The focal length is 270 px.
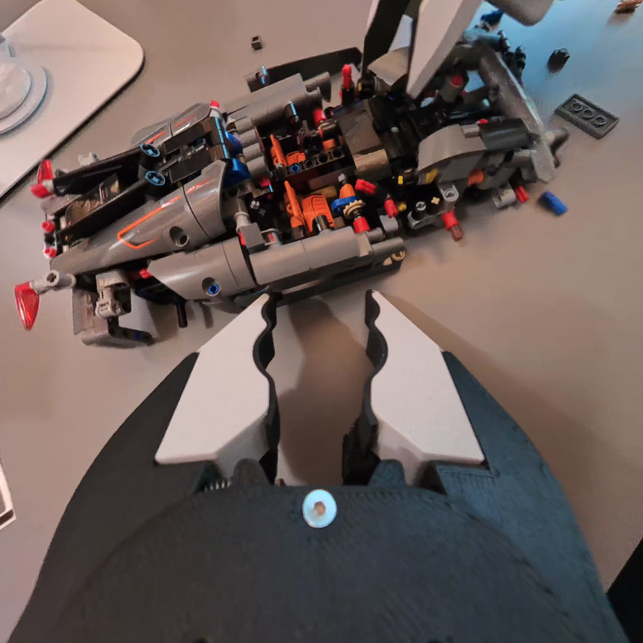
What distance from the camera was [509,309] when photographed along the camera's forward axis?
0.489 feet

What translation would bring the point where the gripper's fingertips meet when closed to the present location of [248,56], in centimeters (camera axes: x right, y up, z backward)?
(-5.9, 20.0, -6.8)

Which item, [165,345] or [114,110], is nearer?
[165,345]

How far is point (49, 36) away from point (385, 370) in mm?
427

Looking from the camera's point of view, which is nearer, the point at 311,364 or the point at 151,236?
the point at 151,236

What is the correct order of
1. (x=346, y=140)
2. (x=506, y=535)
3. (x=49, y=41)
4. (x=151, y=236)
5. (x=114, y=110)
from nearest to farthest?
(x=506, y=535), (x=151, y=236), (x=346, y=140), (x=114, y=110), (x=49, y=41)

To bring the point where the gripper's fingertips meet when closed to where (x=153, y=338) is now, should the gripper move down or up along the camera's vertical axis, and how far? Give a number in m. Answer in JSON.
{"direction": "down", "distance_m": 0.026}

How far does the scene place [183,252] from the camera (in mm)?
125

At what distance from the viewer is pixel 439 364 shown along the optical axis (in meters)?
0.087

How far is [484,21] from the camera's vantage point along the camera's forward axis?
193mm

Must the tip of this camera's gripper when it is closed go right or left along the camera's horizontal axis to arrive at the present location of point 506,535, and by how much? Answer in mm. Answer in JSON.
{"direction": "right", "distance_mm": 33}

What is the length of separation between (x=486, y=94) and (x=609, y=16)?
0.149m

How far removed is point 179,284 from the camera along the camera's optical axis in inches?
4.88

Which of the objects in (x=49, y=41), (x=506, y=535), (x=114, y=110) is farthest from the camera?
(x=49, y=41)

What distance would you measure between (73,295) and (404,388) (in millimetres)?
168

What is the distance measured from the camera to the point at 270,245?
0.125 m

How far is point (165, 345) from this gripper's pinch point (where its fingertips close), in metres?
0.105

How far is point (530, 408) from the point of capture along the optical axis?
0.137m

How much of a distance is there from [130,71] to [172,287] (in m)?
0.239

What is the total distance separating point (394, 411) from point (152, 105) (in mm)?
295

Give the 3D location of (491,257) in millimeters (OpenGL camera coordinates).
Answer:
(99, 38, -157)

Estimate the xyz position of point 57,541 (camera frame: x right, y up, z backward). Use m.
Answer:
(-0.047, -0.039, -0.048)

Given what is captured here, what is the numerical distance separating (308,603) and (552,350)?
0.532 feet

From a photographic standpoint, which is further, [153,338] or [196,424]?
[153,338]

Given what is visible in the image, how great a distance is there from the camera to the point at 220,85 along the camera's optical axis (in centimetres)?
21.6

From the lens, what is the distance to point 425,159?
0.422 ft

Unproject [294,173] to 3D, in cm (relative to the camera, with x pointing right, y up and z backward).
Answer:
(-1.4, 7.5, -13.7)
